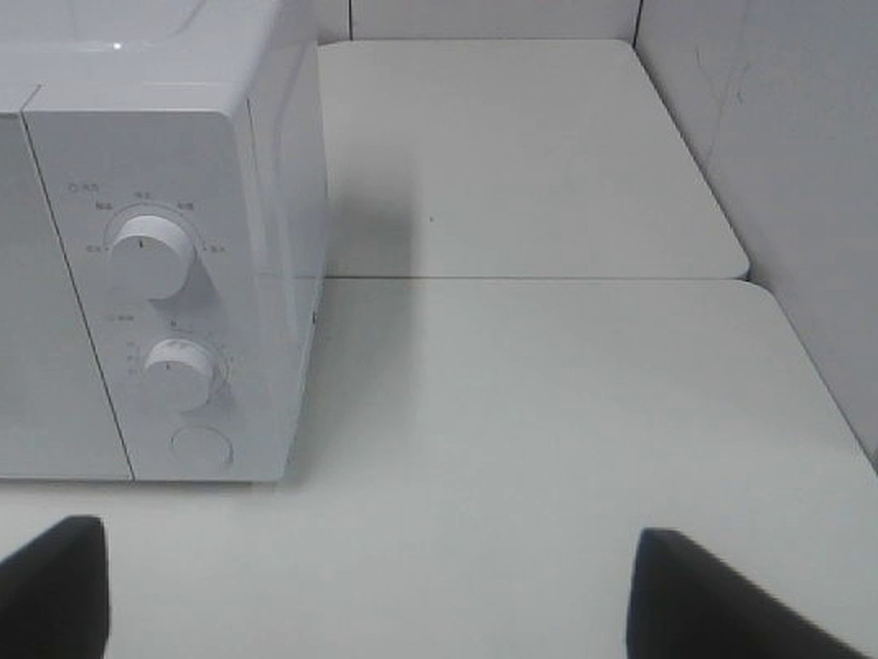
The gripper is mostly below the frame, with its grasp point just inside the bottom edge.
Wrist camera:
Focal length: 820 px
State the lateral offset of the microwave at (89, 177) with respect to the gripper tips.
left: 0.128 m
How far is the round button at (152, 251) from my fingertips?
0.299 m
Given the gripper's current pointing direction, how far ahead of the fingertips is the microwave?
0.287 m
